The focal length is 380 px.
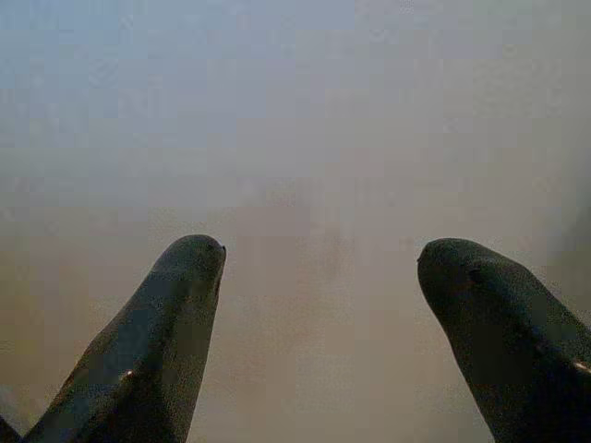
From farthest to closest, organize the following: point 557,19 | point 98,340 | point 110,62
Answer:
point 110,62 > point 557,19 > point 98,340

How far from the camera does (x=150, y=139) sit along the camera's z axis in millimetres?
284

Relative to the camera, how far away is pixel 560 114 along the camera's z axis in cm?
24.3

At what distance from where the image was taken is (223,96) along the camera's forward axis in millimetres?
257

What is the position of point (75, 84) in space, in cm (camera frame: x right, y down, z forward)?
(-15.6, -9.4, 26.3)

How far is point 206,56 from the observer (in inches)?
9.52

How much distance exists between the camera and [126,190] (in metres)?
0.32

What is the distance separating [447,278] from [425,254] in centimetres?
1.2

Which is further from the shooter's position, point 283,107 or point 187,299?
point 283,107

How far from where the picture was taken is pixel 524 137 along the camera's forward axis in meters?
0.25

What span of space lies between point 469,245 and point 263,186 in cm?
22.2

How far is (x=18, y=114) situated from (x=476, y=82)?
1.077 feet

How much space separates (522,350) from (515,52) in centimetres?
22.0

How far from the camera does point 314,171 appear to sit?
0.28 m

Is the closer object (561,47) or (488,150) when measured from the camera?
(561,47)

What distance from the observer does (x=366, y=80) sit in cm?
24.1

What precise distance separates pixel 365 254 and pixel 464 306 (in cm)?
24.7

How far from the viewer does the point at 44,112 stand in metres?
0.28

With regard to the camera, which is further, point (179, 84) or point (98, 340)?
point (179, 84)

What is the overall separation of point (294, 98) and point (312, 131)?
2.7 cm

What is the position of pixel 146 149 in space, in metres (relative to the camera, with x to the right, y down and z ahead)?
(-0.116, -0.053, 0.289)

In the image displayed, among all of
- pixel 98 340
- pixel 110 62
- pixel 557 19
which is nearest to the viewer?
pixel 98 340

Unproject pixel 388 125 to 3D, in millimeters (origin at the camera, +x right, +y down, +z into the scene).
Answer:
(64, -64, 258)
